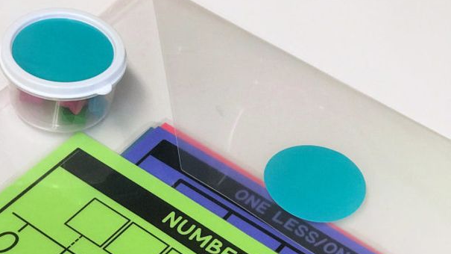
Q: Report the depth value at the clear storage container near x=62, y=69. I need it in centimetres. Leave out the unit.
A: 85.4
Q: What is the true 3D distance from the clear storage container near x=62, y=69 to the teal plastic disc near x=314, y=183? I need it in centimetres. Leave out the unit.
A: 14.5
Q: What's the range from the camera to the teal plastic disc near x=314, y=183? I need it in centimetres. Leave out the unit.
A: 85.3
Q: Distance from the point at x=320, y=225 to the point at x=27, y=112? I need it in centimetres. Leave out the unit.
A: 16.6
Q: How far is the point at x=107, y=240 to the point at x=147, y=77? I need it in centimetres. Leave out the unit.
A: 12.4
